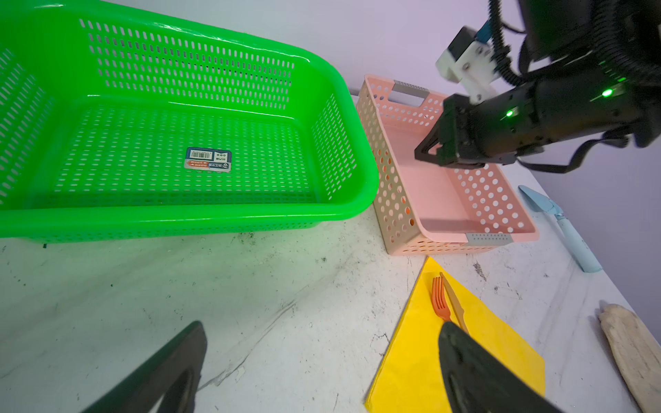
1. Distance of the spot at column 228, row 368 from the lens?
Roughly 211 millimeters from the viewpoint.
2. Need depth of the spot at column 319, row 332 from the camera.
249 millimeters, roughly.
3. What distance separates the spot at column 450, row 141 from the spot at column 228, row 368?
~300 millimeters
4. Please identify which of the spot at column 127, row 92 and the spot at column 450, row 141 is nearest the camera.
That's the spot at column 450, row 141.
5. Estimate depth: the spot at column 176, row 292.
Estimated at 228 millimeters.
